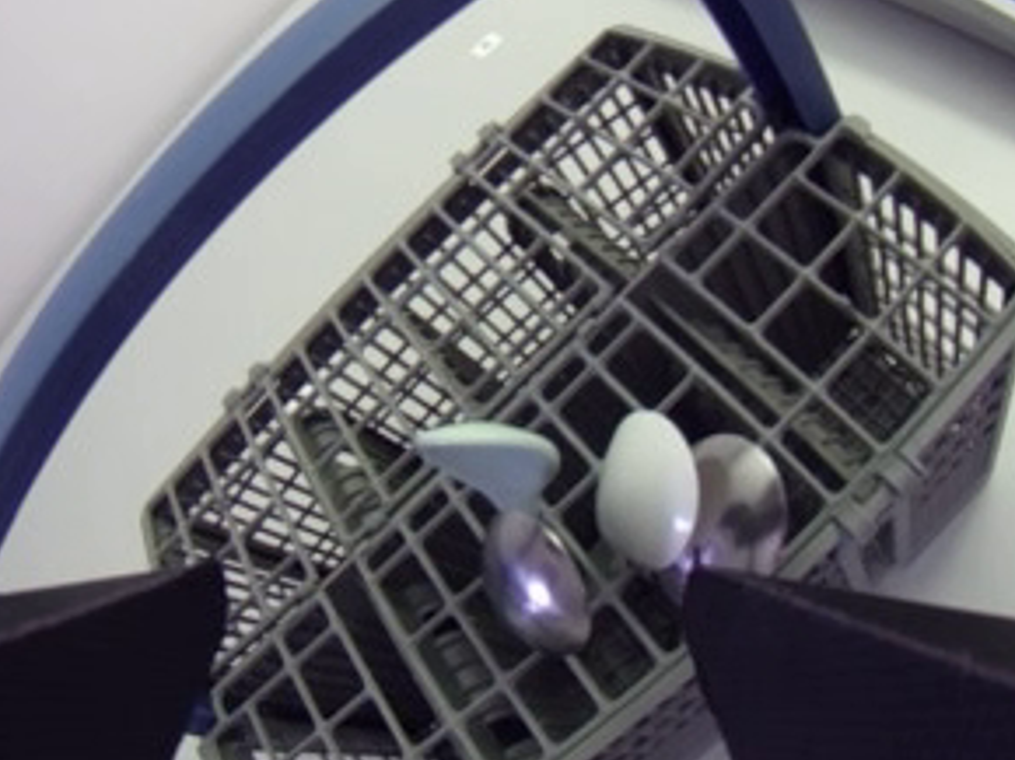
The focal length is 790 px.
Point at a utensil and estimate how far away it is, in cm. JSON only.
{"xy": [645, 488], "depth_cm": 12.8}
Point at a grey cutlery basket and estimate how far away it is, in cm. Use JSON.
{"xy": [684, 260], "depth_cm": 16.8}
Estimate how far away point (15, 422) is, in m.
0.111
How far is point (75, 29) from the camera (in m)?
0.560
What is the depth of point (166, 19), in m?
0.595
